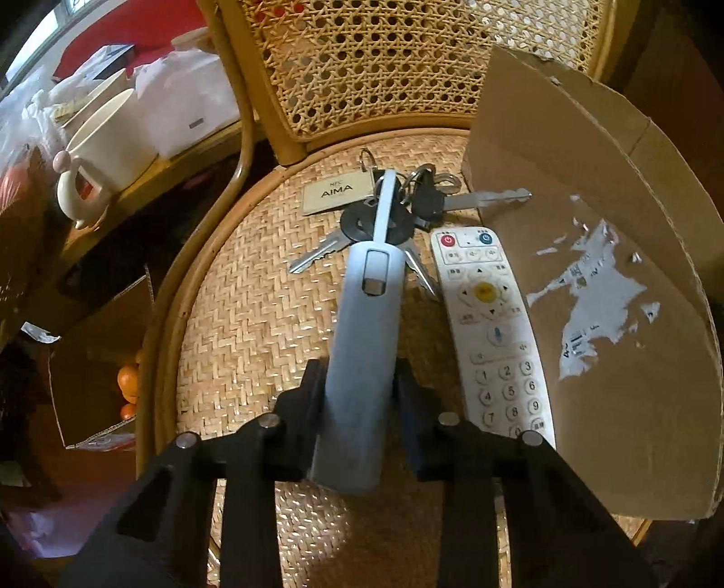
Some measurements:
distance camera to the woven chair seat seen at x=254, y=326 - 5.9in
foreground pick, the cardboard box seen at x=588, y=281 vs the white remote seen at x=492, y=326 - the cardboard box
the spot at x=481, y=298 camera depth - 5.2in
Euclidean distance the white remote seen at x=492, y=326 to the cardboard box seen at x=588, y=281 - 2.1in
the pale blue case seen at x=362, y=343 z distance from camera - 4.3in
